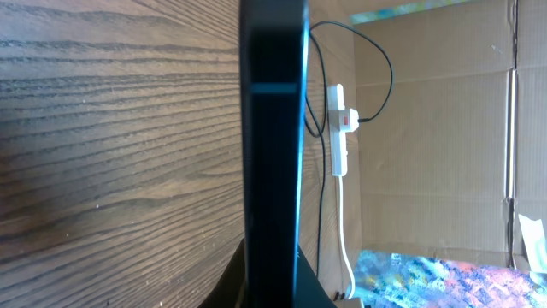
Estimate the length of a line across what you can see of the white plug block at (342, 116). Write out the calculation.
True span ≈ 20.2 cm
Edge pixels: (341, 84), (346, 171)
Span in pixels = sqrt((346 - 341)^2 + (171 - 84)^2) = 87 px
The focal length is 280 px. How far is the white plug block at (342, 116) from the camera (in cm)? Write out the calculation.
Distance = focal length * true span / span in pixels = 280 * 20.2 / 87 = 65.0 cm
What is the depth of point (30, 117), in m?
0.127
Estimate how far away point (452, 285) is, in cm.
93.6
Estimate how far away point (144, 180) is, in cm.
18.3
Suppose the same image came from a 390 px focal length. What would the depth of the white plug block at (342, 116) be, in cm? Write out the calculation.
Distance = focal length * true span / span in pixels = 390 * 20.2 / 87 = 90.6 cm
